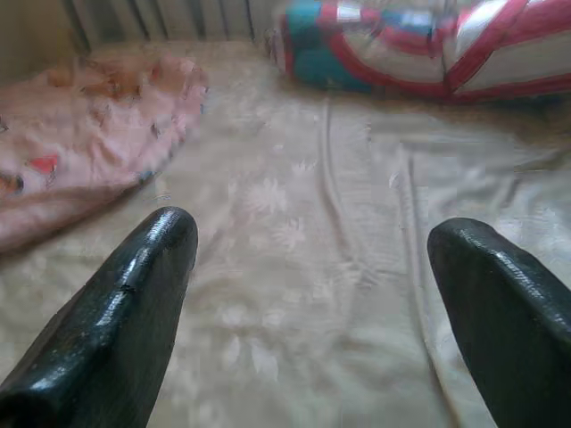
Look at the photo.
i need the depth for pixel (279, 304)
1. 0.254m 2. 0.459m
2

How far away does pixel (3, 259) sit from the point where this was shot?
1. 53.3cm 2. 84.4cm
1

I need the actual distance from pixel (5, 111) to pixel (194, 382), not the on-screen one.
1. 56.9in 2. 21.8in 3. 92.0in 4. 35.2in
4

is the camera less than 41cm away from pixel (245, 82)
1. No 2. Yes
1

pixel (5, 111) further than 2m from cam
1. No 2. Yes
1

